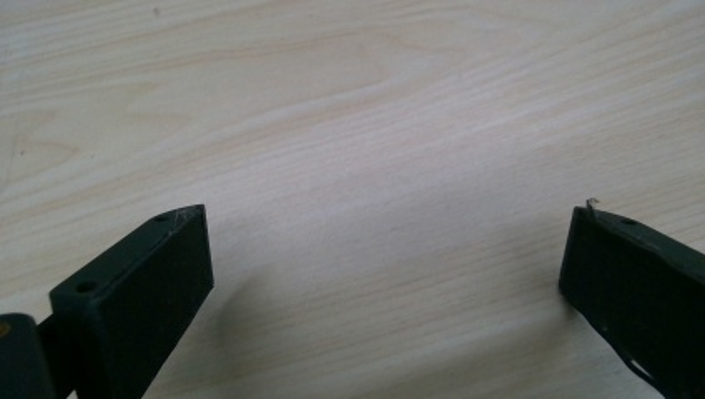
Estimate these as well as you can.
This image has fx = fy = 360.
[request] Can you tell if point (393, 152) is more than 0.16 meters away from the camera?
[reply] Nope.
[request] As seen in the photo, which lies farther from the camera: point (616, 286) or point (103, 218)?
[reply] Point (103, 218) is the more distant one.
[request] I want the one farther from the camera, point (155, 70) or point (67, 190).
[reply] Looks like point (155, 70).
